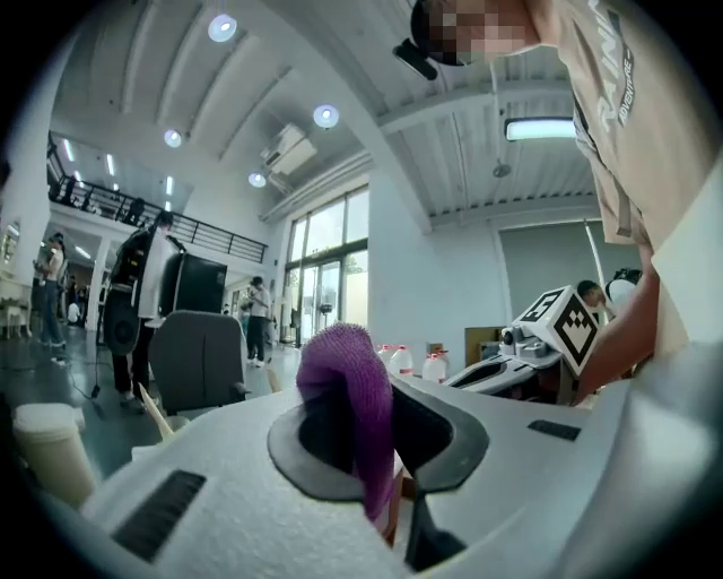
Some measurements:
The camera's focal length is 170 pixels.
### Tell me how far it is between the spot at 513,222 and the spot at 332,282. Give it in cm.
roughly 398.4 cm

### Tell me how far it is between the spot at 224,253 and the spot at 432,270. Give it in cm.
roughly 613.1 cm

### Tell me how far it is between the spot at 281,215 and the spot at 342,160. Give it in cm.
roughly 311.2 cm

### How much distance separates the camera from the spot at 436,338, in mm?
Around 2620 mm.

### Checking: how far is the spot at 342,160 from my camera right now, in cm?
I'd say 395.7 cm.

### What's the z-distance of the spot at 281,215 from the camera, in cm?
566.6 cm from the camera.

